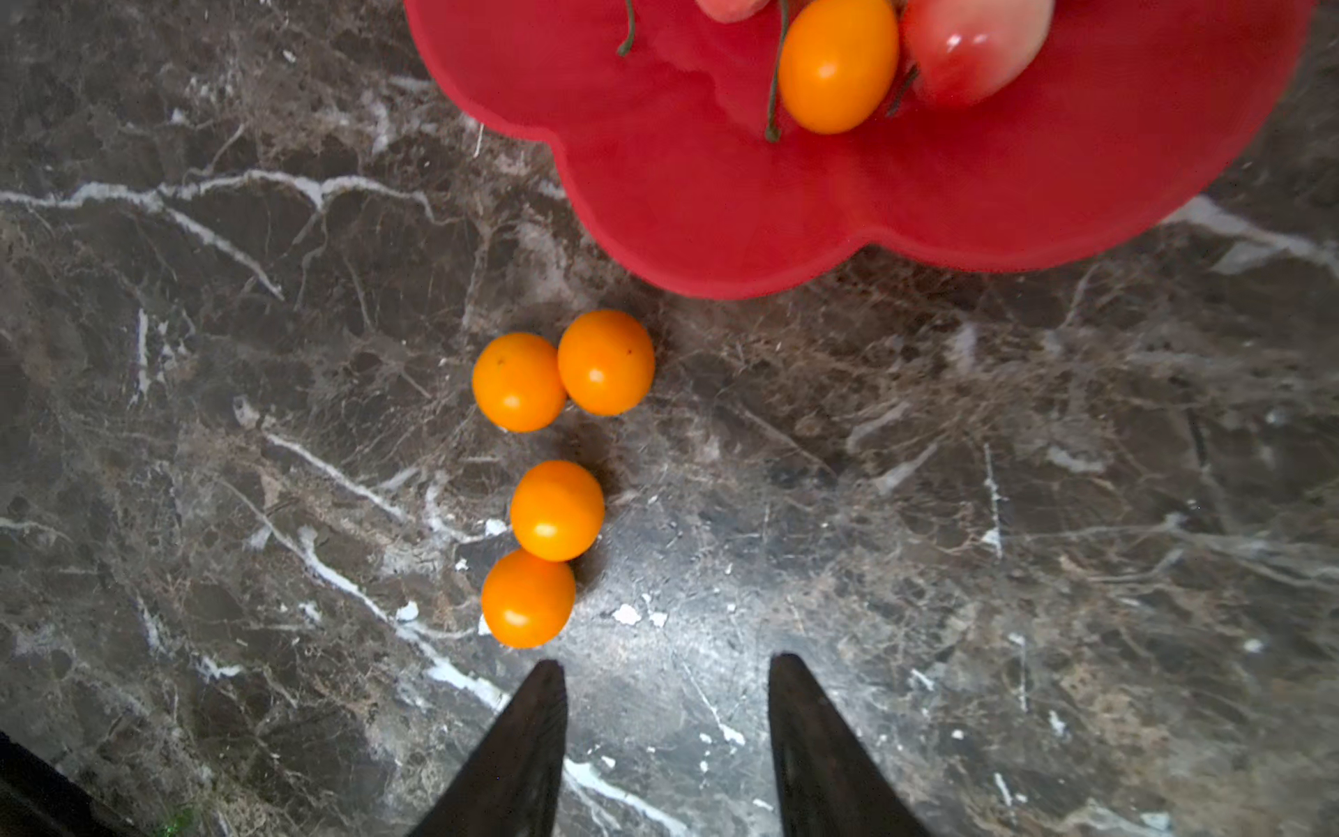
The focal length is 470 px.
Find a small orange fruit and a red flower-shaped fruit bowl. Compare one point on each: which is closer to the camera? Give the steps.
Small orange fruit: pixel (607, 356), depth ~ 15.0 cm
Red flower-shaped fruit bowl: pixel (1020, 181), depth ~ 11.5 cm
Comparison: 11.5 < 15.0
Closer: red flower-shaped fruit bowl
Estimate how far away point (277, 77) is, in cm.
20.9
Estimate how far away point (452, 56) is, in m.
0.135
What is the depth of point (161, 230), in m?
0.229
